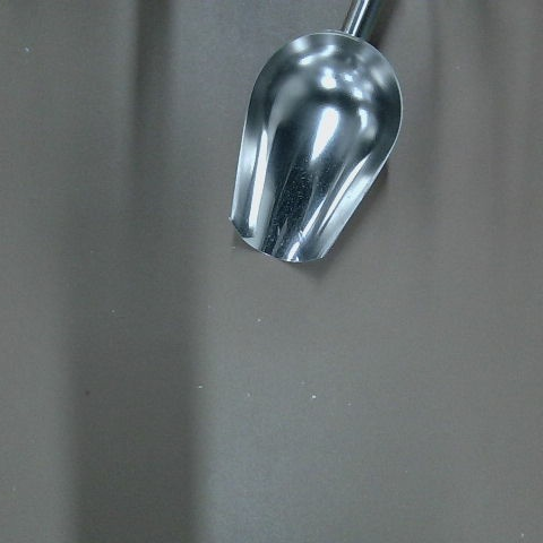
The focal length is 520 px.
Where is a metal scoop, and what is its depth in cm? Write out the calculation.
Position in the image: (316, 157)
Edge pixels: (247, 112), (395, 144)
Span in pixels = sqrt((395 - 247)**2 + (144 - 112)**2) = 151 px
Real span ~ 10.0 cm
Depth = focal length * real span / span in pixels = 520 * 10.0 / 151 = 34.4 cm
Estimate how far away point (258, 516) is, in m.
0.378
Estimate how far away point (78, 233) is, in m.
0.369
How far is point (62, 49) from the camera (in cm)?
36.6
